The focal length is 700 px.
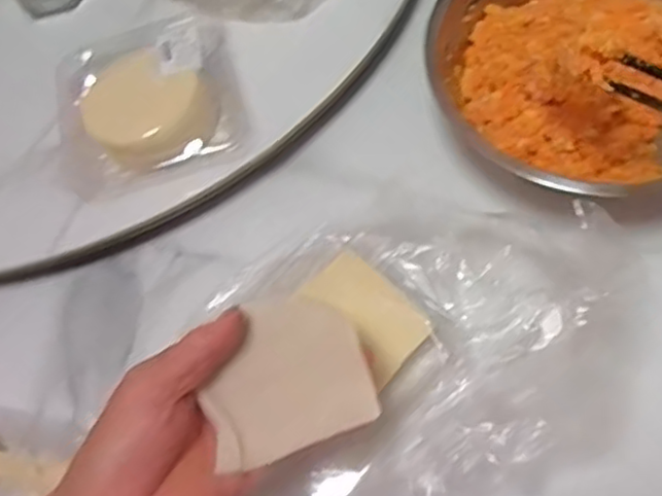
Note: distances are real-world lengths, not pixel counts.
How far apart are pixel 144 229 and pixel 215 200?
0.053m

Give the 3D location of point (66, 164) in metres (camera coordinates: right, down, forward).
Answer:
(-0.191, -0.062, 0.518)

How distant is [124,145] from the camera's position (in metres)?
0.485

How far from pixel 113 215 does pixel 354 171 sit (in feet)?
0.562

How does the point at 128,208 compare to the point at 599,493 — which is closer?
the point at 599,493

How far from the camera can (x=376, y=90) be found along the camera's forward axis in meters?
0.528

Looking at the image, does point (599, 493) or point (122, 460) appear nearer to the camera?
point (122, 460)

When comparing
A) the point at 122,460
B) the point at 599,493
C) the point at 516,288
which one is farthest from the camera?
the point at 516,288

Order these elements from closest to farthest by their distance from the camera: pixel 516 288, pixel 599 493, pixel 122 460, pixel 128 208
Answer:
pixel 122 460, pixel 599 493, pixel 516 288, pixel 128 208

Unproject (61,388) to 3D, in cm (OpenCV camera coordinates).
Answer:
(-17.8, 9.3, 48.2)

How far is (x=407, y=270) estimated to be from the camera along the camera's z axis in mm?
464

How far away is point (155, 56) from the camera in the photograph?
0.507 meters

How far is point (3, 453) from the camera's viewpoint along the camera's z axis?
44.6cm

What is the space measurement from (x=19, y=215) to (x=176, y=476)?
27.2cm

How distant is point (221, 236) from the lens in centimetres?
50.4

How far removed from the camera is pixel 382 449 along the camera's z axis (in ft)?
1.357

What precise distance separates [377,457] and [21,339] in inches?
10.37

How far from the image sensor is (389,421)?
42.6cm

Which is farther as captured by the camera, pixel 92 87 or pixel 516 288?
pixel 92 87

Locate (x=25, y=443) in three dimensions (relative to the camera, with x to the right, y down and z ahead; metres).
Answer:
(-0.186, 0.119, 0.446)

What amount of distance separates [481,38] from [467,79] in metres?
0.040

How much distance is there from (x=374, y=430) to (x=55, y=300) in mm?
247

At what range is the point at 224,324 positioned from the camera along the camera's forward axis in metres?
0.341
